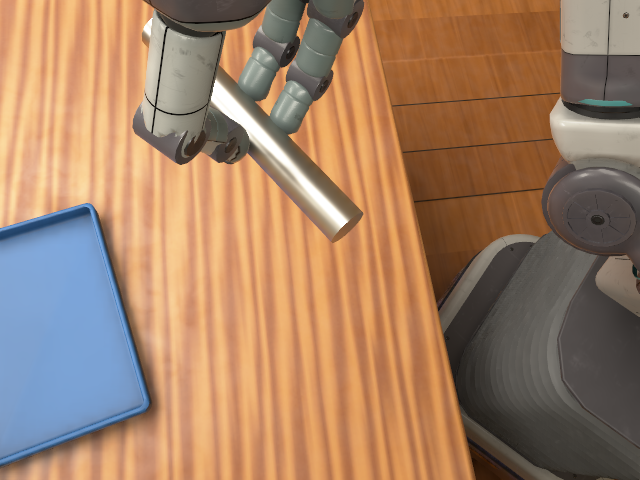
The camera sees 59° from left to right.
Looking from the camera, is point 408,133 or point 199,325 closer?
point 199,325

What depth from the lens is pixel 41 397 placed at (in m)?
0.62

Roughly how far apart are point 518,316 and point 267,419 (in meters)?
0.54

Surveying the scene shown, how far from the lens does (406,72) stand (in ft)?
5.79

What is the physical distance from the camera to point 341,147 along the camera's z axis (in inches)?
30.62

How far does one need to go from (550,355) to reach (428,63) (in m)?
1.23

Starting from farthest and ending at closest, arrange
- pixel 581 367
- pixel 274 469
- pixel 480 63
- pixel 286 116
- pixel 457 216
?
1. pixel 480 63
2. pixel 457 216
3. pixel 581 367
4. pixel 274 469
5. pixel 286 116

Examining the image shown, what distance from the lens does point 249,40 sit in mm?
825

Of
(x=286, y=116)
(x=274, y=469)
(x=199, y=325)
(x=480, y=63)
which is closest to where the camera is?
(x=286, y=116)

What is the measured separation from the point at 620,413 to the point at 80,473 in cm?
65.0

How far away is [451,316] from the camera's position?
1.24 meters

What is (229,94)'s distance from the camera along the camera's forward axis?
0.26m

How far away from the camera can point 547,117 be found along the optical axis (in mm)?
1755

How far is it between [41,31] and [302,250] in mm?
485

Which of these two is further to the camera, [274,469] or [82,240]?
[82,240]

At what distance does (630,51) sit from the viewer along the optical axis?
1.378ft

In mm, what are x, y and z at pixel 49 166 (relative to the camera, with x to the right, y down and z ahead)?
(-347, -94, 728)

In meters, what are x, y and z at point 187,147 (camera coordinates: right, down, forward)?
(-0.047, -0.033, 0.201)

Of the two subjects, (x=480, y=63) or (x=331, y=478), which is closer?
(x=331, y=478)

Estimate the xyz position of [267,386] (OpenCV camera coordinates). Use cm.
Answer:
(-6.1, 17.0, 65.8)

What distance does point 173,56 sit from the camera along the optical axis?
0.568ft

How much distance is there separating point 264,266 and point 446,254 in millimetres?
951

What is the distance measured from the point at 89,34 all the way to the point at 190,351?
0.48 m
